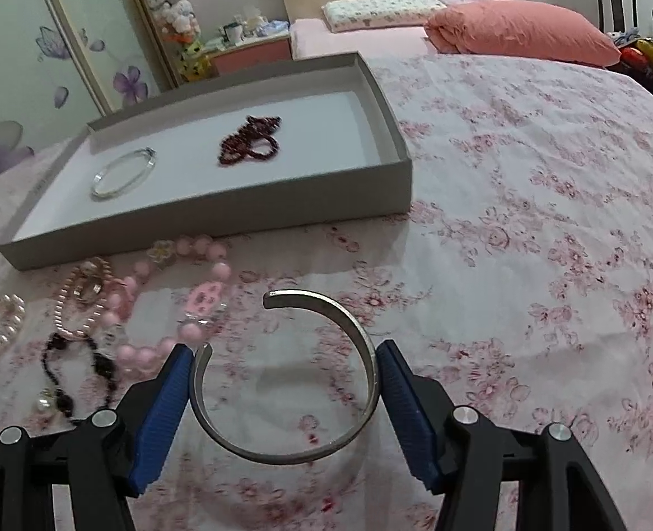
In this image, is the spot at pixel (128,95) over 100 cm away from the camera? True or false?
True
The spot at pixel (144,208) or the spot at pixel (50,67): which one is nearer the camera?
The spot at pixel (144,208)
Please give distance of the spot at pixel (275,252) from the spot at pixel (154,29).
233.1 cm
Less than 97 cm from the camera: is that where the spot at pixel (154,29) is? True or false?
False
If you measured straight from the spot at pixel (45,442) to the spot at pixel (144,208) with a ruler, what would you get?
14.3 cm
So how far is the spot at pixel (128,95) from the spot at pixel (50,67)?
59.0 cm
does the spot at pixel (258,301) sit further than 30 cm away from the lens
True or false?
False
